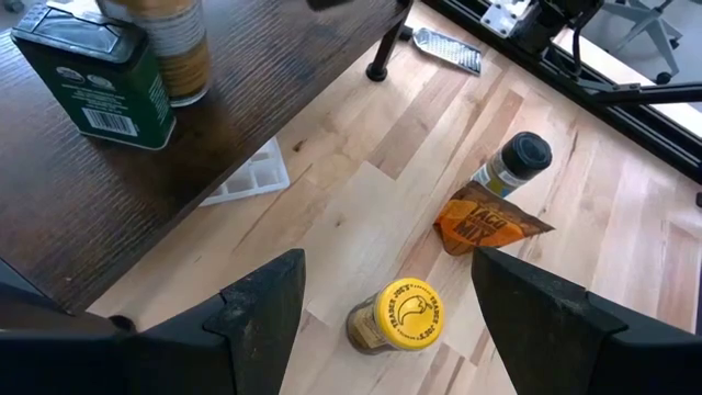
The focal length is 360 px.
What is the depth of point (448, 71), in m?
0.53
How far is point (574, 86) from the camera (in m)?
0.56
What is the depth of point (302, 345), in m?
0.33
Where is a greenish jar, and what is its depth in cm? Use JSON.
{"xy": [89, 55], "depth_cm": 18.3}
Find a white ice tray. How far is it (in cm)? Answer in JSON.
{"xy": [259, 177], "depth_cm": 36.6}
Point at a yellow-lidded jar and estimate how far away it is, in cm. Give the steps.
Position in the image: (396, 319)
Edge pixels: (391, 284), (398, 349)
Size in pixels = √((398 − 391)² + (349 − 284)²) = 65 px
True size ≈ 4.4 cm
Distance = focal length × true size / size in pixels = 360 × 4.4 / 65 = 24.4 cm
